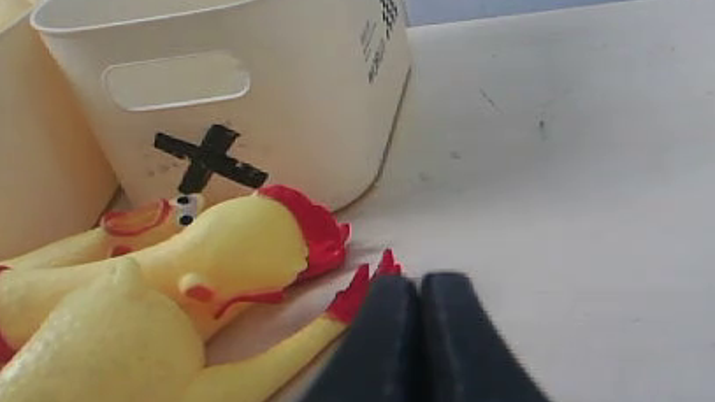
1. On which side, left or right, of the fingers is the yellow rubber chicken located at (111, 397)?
Going by the photo, left.
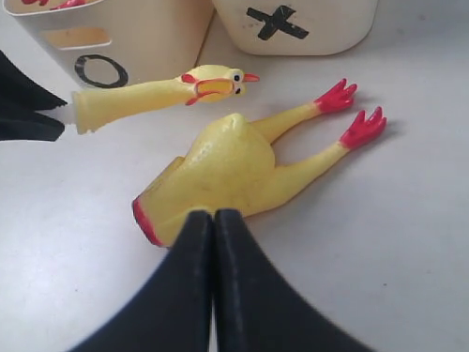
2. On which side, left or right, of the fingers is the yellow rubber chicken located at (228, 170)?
Going by the photo, right.
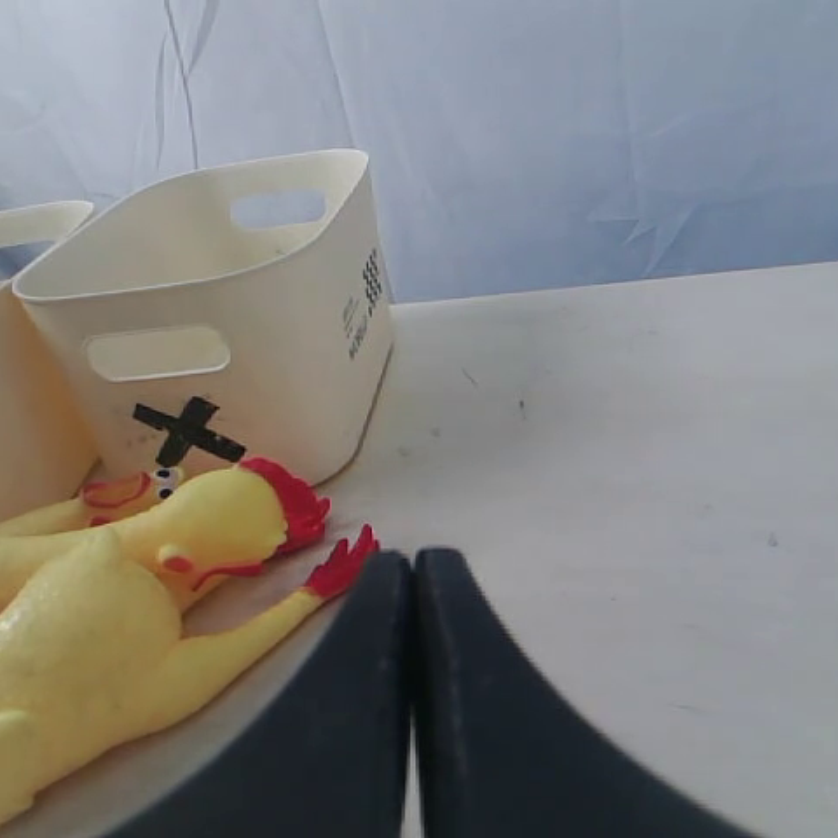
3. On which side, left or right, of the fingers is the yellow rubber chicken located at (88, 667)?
Going by the photo, left.
